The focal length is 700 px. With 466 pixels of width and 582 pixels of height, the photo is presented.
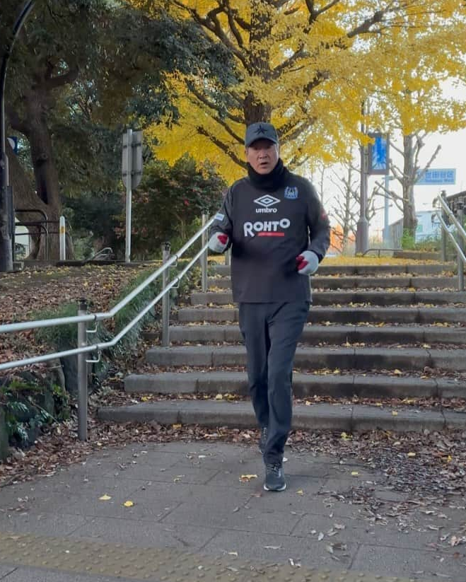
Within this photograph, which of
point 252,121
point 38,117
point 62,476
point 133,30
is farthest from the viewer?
point 38,117

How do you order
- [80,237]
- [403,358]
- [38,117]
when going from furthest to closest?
1. [80,237]
2. [38,117]
3. [403,358]

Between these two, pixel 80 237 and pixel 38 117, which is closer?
pixel 38 117

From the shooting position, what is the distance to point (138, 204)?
69.0 feet

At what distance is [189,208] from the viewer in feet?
67.1

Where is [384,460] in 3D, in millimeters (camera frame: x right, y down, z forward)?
(942, 1052, 4351)

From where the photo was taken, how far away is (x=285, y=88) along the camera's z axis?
12921 mm

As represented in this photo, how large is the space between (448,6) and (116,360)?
9.46 meters

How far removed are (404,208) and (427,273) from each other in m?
16.1

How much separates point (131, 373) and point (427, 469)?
3.00 m

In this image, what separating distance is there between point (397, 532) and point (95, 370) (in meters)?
3.34

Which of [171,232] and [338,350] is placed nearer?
[338,350]

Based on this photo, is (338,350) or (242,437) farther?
(338,350)

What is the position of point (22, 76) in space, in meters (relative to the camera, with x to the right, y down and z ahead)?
(-4.10, -4.18, 13.57)

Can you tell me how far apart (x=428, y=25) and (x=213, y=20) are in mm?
4324

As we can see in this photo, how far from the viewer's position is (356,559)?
2969mm

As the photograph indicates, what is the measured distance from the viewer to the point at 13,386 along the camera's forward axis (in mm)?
4664

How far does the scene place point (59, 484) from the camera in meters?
4.08

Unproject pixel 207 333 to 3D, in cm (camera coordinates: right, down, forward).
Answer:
(-25, 42, 690)

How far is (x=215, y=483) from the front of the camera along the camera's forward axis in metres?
4.04

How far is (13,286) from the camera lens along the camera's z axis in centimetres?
846

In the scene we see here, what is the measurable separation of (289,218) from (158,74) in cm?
918

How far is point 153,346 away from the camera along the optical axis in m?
6.82
